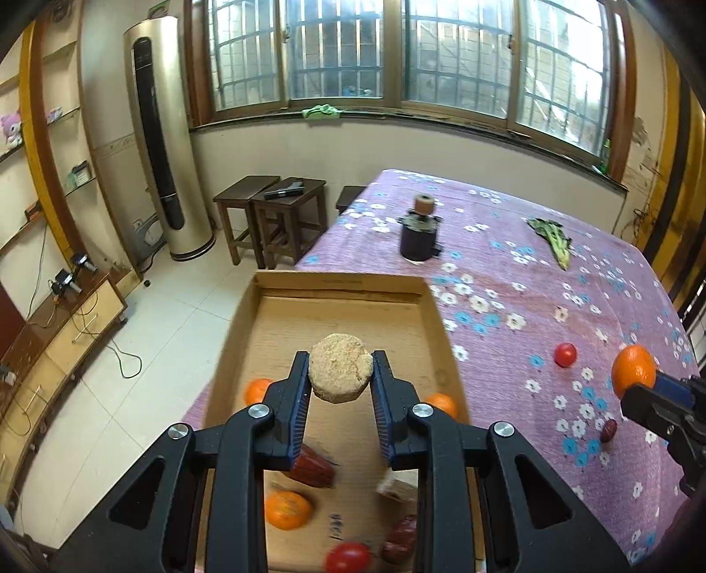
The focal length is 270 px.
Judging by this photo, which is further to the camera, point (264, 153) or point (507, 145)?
point (264, 153)

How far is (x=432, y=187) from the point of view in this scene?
2.056ft

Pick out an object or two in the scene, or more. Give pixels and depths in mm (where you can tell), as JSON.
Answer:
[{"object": "round tan crumbly cake", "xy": [340, 368], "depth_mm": 102}, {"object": "tomato", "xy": [349, 558]}, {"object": "tall air conditioner", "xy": [163, 146], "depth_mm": 1218}, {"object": "red date", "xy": [609, 430]}, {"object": "cardboard tray", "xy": [340, 282], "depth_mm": 312}]

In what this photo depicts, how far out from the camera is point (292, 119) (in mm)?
1289

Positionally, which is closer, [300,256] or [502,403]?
[502,403]

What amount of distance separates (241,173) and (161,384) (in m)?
1.360

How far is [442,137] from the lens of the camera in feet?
3.609

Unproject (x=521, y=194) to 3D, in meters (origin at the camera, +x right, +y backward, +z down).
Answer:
(0.921, -1.098, -0.480)

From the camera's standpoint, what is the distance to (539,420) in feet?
0.663

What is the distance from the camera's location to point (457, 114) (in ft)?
3.587

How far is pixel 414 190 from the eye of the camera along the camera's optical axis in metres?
0.609

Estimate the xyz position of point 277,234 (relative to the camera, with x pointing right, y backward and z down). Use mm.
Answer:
(-391, -1655, -341)

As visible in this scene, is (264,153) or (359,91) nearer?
(359,91)

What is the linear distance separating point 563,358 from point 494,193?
0.537m

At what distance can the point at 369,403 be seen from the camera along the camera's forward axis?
230 mm

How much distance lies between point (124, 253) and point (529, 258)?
210.2cm

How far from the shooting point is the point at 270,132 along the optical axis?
1375mm

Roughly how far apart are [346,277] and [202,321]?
1.268 m
